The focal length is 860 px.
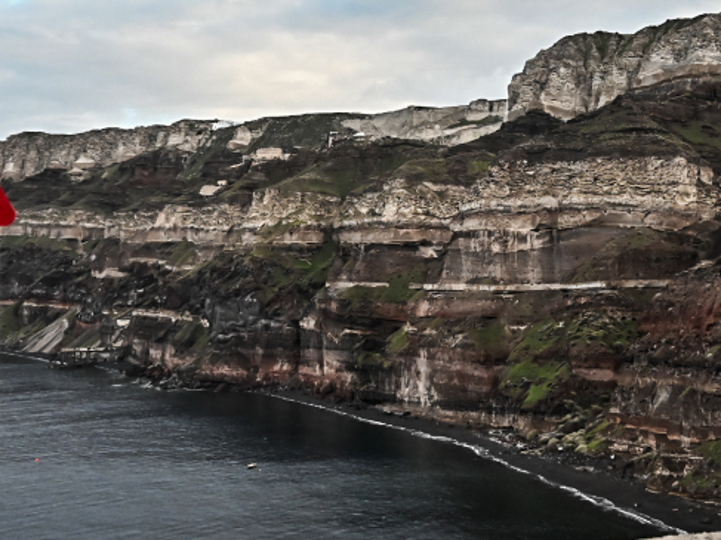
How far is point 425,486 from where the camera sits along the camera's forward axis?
45.2 m

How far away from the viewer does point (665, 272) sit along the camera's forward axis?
58795mm

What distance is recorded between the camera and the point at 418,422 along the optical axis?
64.5 metres

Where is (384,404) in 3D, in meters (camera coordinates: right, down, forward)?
(2.15, 10.97, 70.07)

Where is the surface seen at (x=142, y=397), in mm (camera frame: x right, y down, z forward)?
(-19539, 11664, 80509)

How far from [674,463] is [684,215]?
2634cm

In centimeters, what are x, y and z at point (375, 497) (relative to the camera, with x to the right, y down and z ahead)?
(89, 1151, 4346)

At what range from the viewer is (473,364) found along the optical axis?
6256 centimetres

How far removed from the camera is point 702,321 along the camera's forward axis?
43.1m

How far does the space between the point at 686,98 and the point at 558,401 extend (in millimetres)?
33684

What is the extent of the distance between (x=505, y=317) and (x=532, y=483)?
68.3 feet

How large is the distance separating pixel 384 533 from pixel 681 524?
12.7 m

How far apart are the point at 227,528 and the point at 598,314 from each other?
30626 millimetres

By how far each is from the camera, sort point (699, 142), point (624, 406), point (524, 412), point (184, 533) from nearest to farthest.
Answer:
point (184, 533) → point (624, 406) → point (524, 412) → point (699, 142)

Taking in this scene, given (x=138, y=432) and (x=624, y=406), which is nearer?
(x=624, y=406)

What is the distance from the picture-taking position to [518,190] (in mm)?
66900

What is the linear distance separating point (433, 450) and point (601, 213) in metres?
22.5

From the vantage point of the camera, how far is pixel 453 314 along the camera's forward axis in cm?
6715

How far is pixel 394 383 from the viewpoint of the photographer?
6946 cm

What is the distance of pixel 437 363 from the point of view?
65.2 metres

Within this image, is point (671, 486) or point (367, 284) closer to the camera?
point (671, 486)

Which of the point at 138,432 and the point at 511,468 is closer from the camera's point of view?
the point at 511,468

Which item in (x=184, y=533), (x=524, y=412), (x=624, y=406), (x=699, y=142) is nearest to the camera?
(x=184, y=533)
